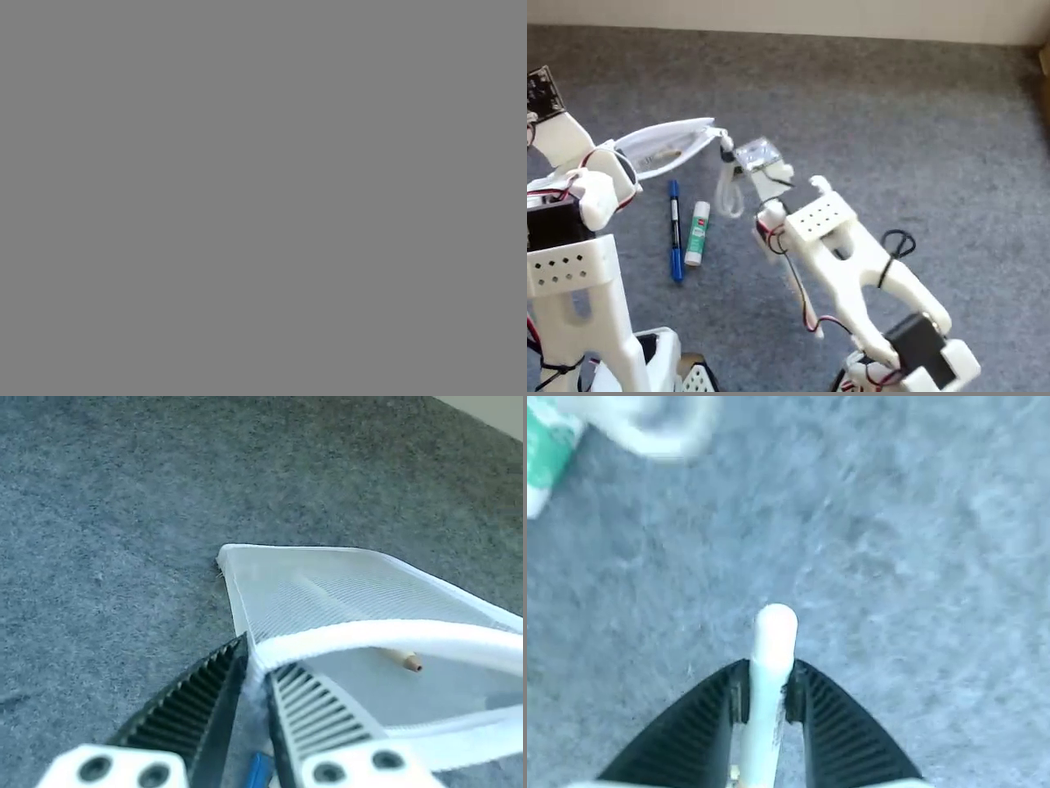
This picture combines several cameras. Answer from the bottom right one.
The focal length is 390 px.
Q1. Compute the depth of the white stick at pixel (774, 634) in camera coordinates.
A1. It's roughly 11.0 cm from the lens.

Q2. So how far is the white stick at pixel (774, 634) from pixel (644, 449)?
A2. The distance is about 8.8 cm.

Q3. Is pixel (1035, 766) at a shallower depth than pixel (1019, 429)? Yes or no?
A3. no

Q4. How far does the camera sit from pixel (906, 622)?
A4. 16.4 cm.

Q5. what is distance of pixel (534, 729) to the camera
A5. It's 18.3 cm away.

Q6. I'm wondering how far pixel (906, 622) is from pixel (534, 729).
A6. 17.5 cm

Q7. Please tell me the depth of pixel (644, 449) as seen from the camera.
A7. Somewhere near 14.6 cm.

